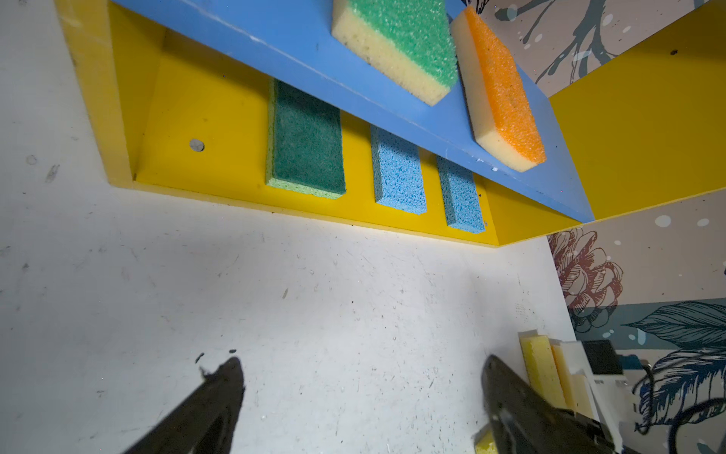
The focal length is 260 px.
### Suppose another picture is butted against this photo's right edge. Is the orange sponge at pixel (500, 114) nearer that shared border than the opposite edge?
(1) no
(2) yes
(2)

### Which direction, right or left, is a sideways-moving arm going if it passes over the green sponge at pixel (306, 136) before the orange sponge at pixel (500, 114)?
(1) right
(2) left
(1)

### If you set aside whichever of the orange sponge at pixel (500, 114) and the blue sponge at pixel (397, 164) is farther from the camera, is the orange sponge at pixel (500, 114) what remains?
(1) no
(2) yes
(2)

